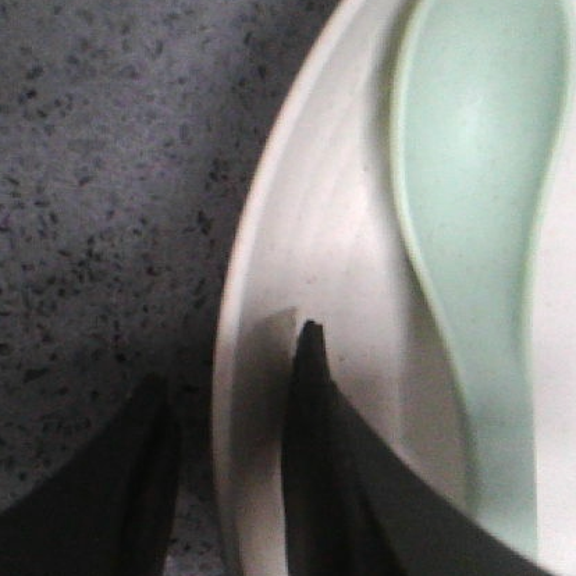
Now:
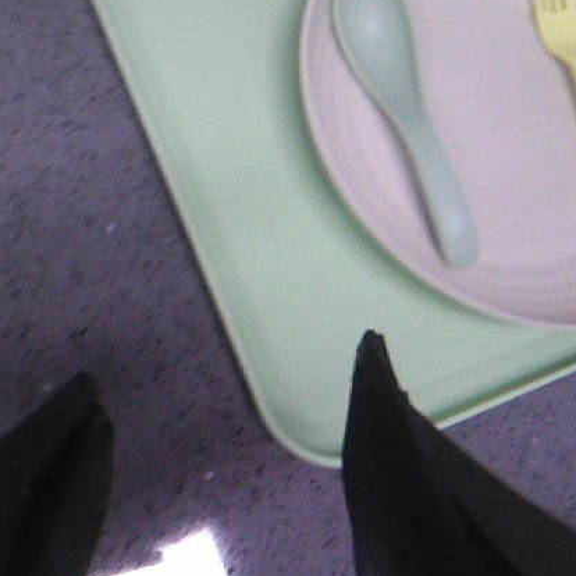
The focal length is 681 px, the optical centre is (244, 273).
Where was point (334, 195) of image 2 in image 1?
out of view
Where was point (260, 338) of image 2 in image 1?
out of view
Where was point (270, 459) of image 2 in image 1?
out of view
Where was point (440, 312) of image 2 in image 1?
out of view
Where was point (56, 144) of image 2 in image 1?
out of view
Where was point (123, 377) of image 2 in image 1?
out of view
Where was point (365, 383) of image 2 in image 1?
on the gripper
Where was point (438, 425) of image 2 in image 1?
out of view
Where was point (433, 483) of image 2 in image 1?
on the gripper
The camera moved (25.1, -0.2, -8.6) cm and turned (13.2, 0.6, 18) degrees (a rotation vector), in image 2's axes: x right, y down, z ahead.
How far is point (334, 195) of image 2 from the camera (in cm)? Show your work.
Same point in image 1: out of view, so can't triangulate
Depth ≈ 31.4 cm
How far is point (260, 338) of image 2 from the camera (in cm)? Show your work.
Same point in image 1: out of view, so can't triangulate
Depth ≈ 28.7 cm
